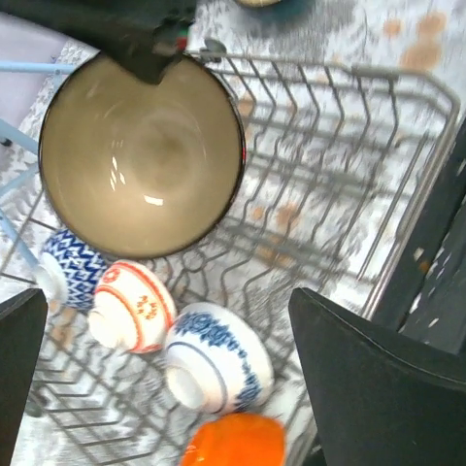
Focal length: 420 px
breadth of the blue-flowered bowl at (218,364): 9 centimetres
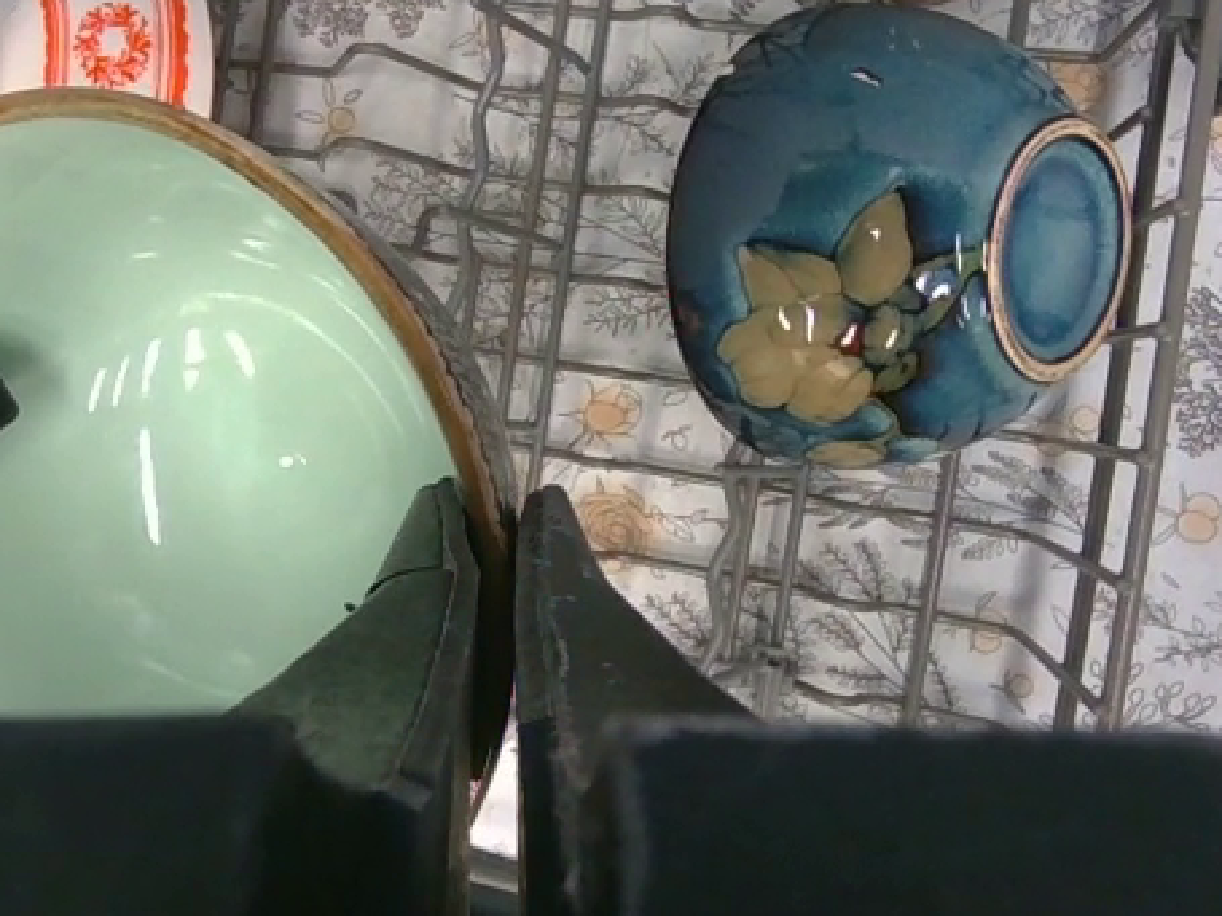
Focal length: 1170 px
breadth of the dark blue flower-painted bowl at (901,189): 11 centimetres
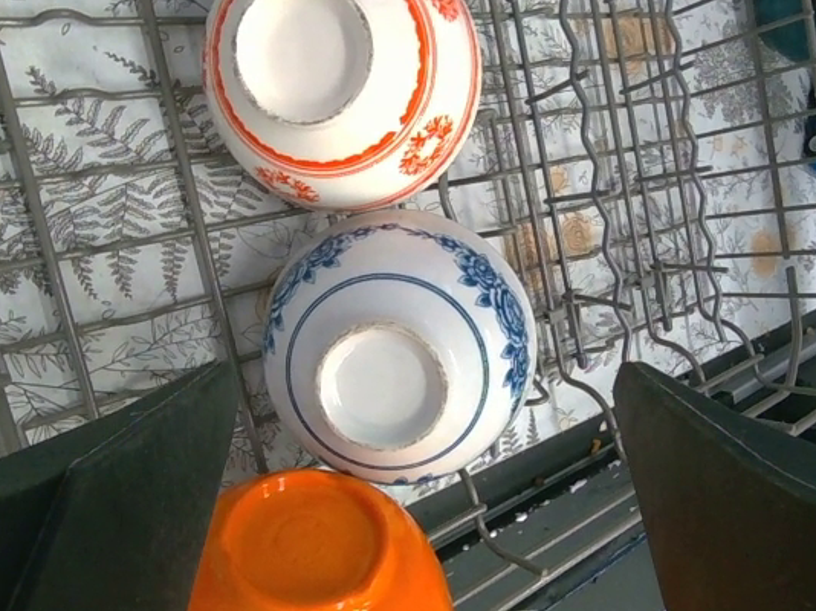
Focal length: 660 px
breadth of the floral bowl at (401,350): 11 centimetres
